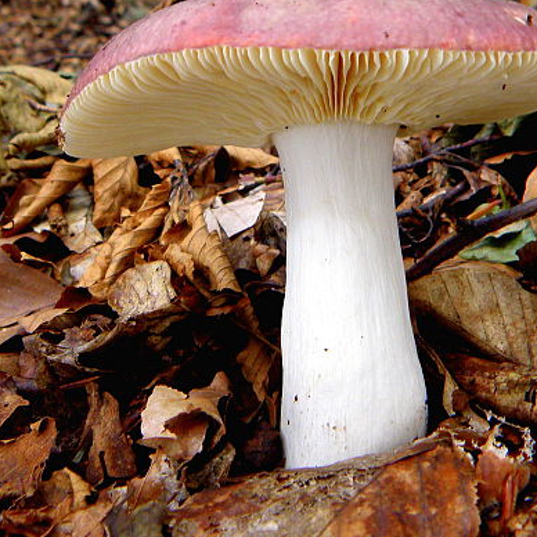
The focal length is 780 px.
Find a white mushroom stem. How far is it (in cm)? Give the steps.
Position in the image: (343, 299)
Edges: (335, 122), (352, 454)
Span in pixels = sqrt((352 - 335)^2 + (454 - 122)^2) = 332 px
Actual span ≈ 6.4 cm
Distance from the camera = focal length * actual span / span in pixels = 780 * 6.4 / 332 = 15.0 cm
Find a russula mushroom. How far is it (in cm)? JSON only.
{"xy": [331, 154], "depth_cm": 15.0}
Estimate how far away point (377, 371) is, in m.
0.14
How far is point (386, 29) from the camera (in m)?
0.12
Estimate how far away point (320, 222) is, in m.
0.15
